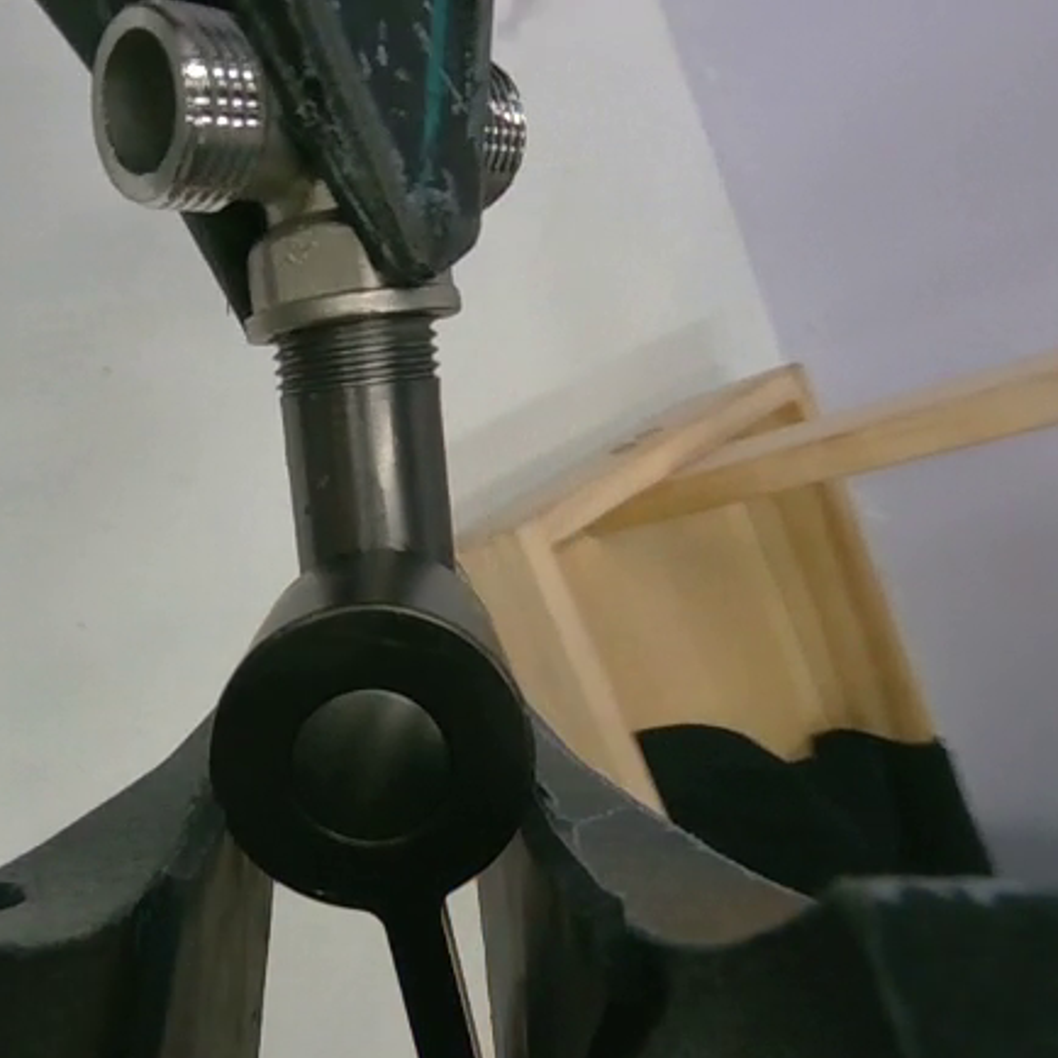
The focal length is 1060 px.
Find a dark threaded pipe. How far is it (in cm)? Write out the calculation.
Position in the image: (357, 371)
Edge pixels: (289, 454), (442, 439)
Size in pixels = sqrt((442 - 289)^2 + (454 - 439)^2) = 154 px
True size ≈ 1.8 cm
Distance from the camera = focal length * true size / size in pixels = 1060 * 1.8 / 154 = 12.4 cm
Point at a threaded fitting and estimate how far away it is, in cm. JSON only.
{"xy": [193, 145], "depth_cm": 10.4}
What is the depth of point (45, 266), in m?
0.329
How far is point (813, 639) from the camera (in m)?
0.552
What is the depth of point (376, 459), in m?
0.118
